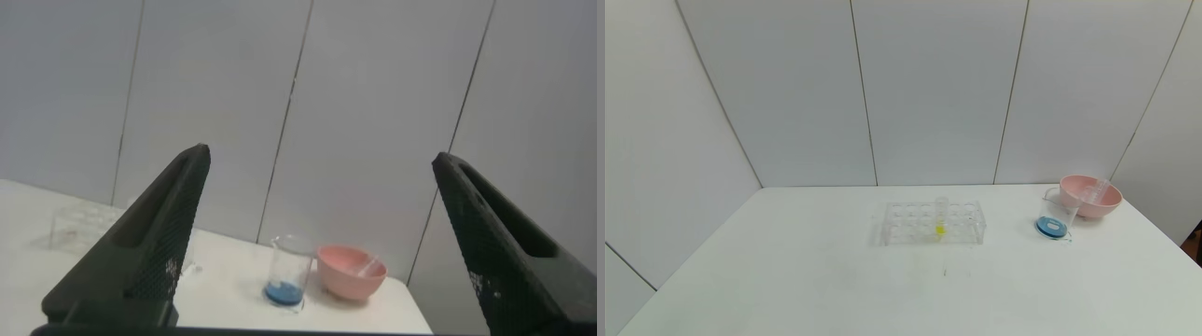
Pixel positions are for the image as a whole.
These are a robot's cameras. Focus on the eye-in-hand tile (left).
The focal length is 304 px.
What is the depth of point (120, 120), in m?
0.77
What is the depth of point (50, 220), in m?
0.66
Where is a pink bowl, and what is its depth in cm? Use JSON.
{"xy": [350, 275], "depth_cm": 56.1}
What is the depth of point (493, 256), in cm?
8.5
